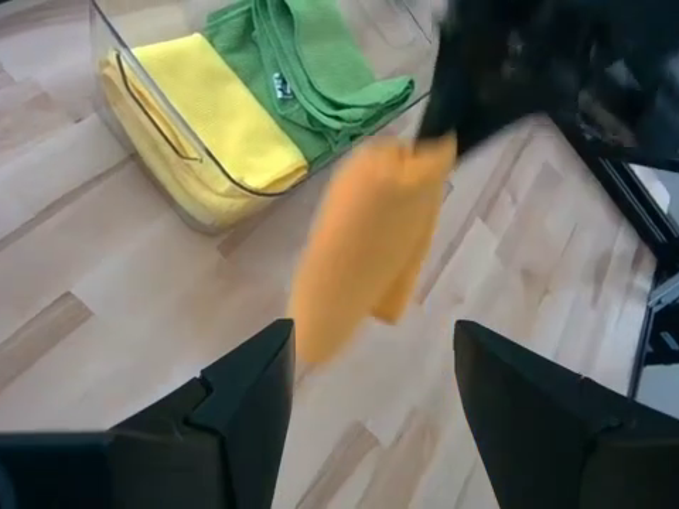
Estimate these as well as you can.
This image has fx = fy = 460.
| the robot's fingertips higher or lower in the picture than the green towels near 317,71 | lower |
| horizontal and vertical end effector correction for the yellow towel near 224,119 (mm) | 95 to the left / 36 up |
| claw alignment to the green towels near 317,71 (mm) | 25 to the left / 73 up |
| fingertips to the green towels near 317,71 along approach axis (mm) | 327 |
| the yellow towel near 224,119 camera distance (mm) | 350 |
